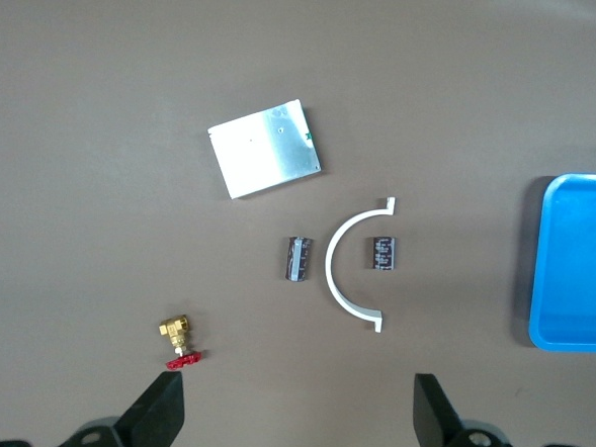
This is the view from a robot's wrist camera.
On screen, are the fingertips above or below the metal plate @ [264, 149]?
Below.
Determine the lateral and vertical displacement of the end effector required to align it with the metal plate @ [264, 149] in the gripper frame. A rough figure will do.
3 inches left, then 6 inches up.
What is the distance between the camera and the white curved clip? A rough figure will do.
23 inches.
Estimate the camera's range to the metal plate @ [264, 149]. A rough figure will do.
21 inches.
